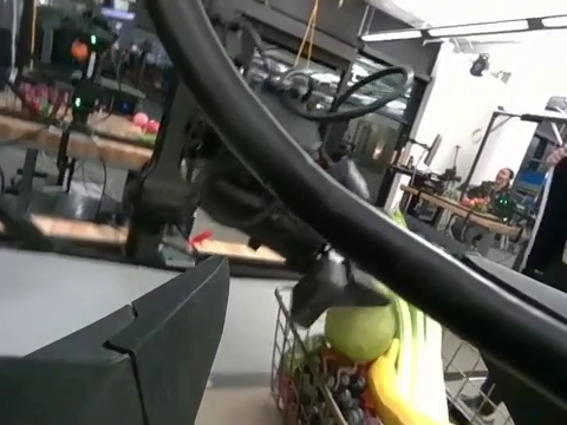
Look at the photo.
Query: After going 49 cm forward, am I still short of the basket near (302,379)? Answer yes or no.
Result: no
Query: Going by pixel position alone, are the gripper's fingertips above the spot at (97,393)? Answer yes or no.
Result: yes
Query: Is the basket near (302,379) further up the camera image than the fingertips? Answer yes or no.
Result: no
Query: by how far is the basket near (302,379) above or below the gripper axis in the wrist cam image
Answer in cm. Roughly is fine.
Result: down: 23 cm
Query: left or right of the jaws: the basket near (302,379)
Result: left
